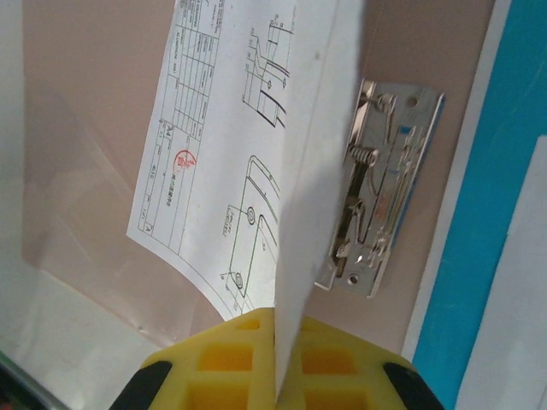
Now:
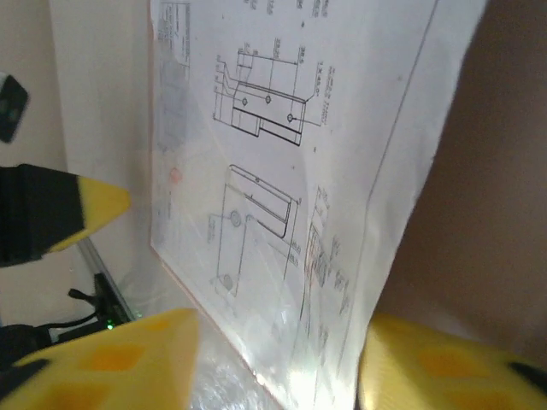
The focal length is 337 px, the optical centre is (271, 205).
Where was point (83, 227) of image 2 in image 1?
out of view
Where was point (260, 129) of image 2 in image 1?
moved
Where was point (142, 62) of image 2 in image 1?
[15, 112]
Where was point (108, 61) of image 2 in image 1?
out of view
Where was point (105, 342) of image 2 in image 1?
on the gripper
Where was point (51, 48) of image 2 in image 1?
out of view
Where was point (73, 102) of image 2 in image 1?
out of view
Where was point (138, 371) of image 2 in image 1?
on the gripper
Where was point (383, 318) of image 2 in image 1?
on the gripper
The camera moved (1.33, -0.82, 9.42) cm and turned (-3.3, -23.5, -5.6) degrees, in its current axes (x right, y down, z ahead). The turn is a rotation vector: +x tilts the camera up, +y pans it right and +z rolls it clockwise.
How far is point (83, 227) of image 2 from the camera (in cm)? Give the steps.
In image 1: out of view, so can't triangulate
Estimated depth ≈ 22.2 cm
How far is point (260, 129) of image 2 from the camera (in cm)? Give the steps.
In image 1: it moved, so can't triangulate
Estimated depth ≈ 14.4 cm
